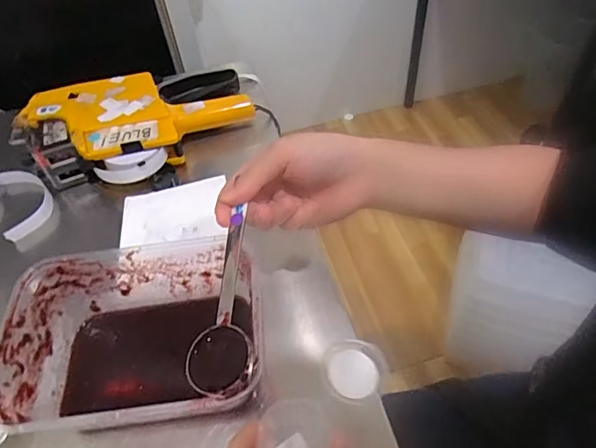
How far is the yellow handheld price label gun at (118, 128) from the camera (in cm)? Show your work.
Edges: (10, 144), (254, 104)
True size: about 27.1 cm
Size in pixels = sqrt((254 - 10)^2 + (144 - 104)^2) = 247 px
Focal length: about 460 px
Distance from the camera = focal length * true size / size in pixels = 460 * 27.1 / 247 = 50.5 cm
